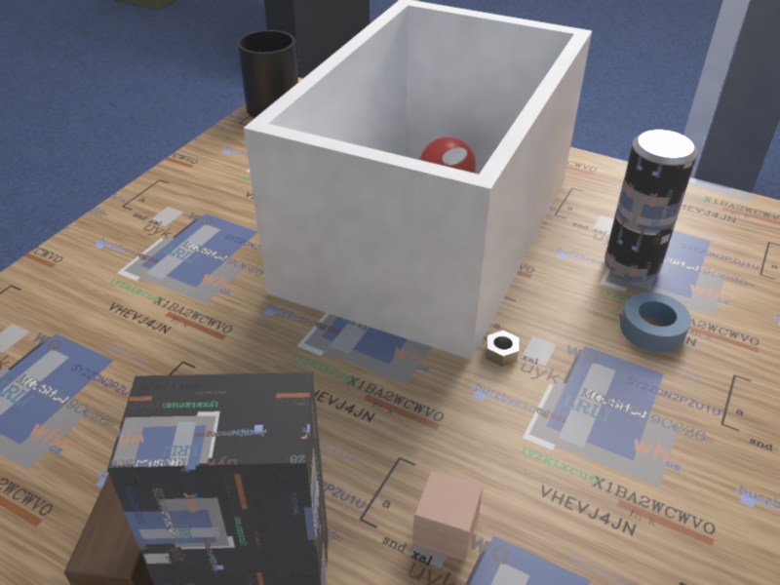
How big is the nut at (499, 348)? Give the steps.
Physical size ≈ 2.6 cm
Endpoints: (487, 348), (518, 348)
Size in pixels = 518 − 487 = 31 px
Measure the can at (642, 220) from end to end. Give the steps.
Physical size ≈ 13.9 cm
Endpoints: (625, 279), (670, 132)
Size in pixels = √((670 − 625)² + (279 − 132)²) = 154 px
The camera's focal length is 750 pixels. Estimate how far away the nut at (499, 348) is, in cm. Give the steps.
Depth = focal length × physical size ÷ size in pixels = 750 × 2.6 ÷ 31 = 62.9 cm
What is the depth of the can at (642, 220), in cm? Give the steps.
Depth = focal length × physical size ÷ size in pixels = 750 × 13.9 ÷ 154 = 67.7 cm
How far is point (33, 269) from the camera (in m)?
0.714
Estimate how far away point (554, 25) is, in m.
0.730
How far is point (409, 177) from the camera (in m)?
0.539
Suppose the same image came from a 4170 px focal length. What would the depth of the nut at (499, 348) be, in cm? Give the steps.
Depth = focal length × physical size ÷ size in pixels = 4170 × 2.6 ÷ 31 = 349.7 cm
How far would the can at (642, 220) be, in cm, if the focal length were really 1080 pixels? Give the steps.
Depth = focal length × physical size ÷ size in pixels = 1080 × 13.9 ÷ 154 = 97.5 cm
